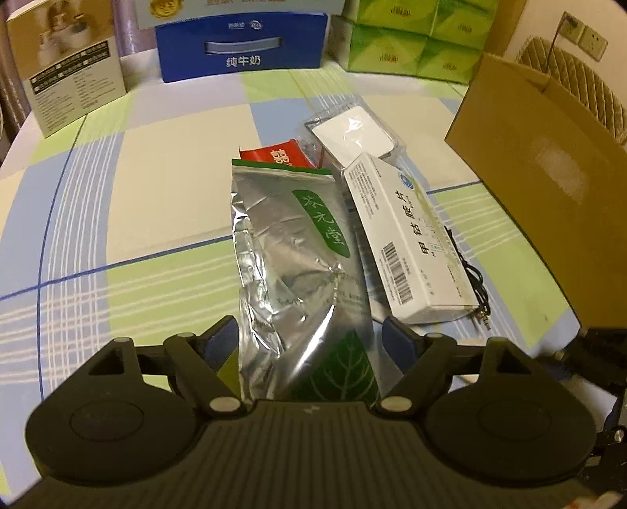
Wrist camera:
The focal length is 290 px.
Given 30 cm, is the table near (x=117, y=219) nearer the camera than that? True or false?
true
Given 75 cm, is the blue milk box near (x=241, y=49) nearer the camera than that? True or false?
true
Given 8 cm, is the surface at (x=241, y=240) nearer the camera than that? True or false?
false
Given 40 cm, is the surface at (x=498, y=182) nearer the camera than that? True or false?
true
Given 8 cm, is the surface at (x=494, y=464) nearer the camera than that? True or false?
true
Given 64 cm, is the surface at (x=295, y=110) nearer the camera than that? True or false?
true
